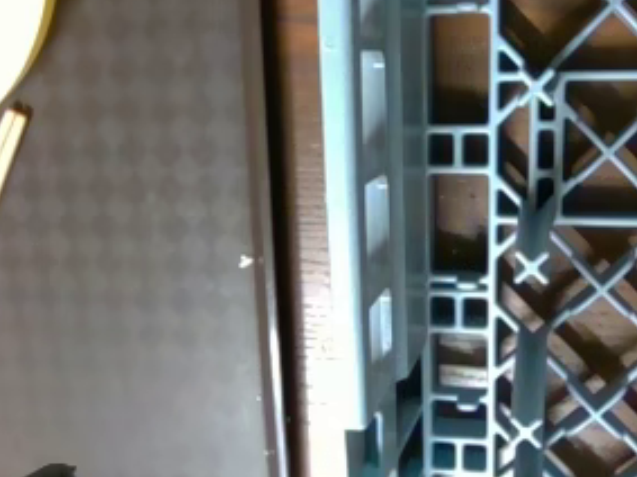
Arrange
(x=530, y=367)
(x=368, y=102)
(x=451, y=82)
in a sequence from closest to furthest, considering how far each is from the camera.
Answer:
(x=368, y=102) < (x=530, y=367) < (x=451, y=82)

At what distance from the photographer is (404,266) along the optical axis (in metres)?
0.26

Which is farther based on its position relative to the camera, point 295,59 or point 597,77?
point 295,59

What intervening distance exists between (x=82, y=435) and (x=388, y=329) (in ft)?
0.69

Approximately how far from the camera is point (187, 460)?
1.229ft

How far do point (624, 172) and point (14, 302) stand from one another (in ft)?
0.97

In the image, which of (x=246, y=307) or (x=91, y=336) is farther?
(x=91, y=336)

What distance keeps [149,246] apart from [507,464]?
7.51 inches

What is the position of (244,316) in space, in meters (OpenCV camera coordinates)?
(-0.033, 0.036, 0.345)

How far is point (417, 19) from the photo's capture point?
271 millimetres

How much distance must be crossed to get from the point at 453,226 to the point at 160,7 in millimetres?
154

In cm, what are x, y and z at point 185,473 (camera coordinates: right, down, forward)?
(-6.6, 11.9, 37.7)

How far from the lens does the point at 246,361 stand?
35.1 centimetres

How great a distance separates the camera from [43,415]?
1.296ft

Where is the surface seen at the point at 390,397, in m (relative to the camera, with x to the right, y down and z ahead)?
(0.026, 0.057, 0.261)

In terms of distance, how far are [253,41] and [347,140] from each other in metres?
0.12

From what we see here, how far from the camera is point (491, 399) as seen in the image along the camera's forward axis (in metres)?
0.30

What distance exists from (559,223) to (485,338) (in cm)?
6.3

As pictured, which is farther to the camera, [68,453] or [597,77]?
[68,453]

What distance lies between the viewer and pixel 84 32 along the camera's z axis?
335mm

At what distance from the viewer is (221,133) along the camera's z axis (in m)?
0.33

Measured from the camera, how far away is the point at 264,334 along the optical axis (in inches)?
13.55

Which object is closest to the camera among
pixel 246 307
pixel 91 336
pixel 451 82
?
pixel 451 82
